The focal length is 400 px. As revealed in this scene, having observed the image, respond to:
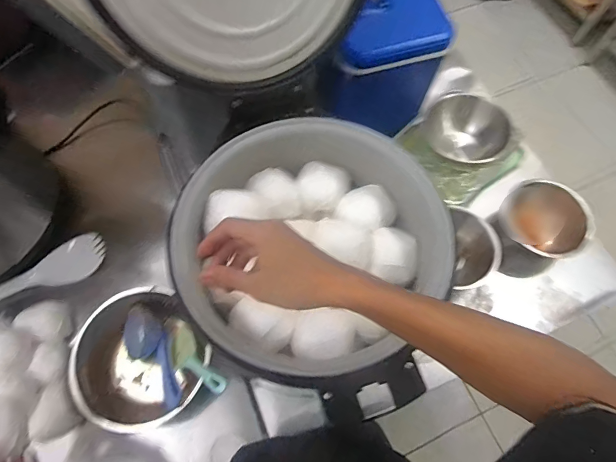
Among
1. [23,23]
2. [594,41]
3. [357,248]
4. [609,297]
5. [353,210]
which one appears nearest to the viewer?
[357,248]

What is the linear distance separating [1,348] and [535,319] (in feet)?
3.383

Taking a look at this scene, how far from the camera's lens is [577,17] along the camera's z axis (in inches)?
82.55

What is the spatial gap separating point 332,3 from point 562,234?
2.107ft

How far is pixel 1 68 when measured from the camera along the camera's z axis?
105.4 centimetres

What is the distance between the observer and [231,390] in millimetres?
749

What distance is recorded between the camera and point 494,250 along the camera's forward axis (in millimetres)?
768

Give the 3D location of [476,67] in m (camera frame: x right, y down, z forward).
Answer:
(1.010, -0.984, 2.390)

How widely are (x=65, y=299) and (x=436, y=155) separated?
86.4cm

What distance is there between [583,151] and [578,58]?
0.491m

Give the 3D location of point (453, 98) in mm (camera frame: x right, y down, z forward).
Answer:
(325, -296, 892)

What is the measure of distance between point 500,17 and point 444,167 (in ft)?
6.221

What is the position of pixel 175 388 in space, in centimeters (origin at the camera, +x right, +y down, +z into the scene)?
(-22.7, 27.0, 68.3)

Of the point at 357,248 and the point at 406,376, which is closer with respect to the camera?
the point at 406,376

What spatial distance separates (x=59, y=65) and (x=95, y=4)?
0.809m

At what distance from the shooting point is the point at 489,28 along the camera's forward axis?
2299 mm

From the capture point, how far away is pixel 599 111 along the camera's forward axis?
2.077 meters

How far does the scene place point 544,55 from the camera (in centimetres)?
220.9

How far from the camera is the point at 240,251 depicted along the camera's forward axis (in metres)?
0.418

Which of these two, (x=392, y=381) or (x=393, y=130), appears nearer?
(x=392, y=381)

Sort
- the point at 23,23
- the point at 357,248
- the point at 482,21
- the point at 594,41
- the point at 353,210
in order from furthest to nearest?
the point at 482,21
the point at 594,41
the point at 23,23
the point at 353,210
the point at 357,248

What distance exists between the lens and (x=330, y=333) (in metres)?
0.547

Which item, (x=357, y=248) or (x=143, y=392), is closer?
(x=357, y=248)
